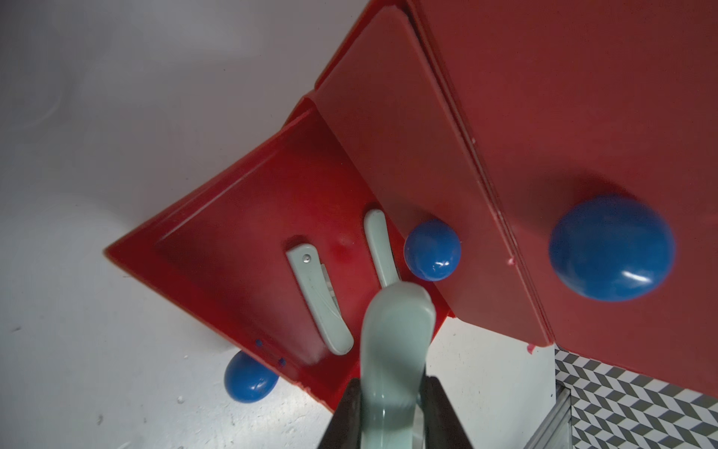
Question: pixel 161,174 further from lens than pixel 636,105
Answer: Yes

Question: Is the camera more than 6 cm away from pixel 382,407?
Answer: Yes

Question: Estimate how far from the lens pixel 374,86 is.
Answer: 10.6 cm

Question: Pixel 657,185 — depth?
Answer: 7.3 cm

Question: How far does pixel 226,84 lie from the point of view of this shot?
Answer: 17.2 cm

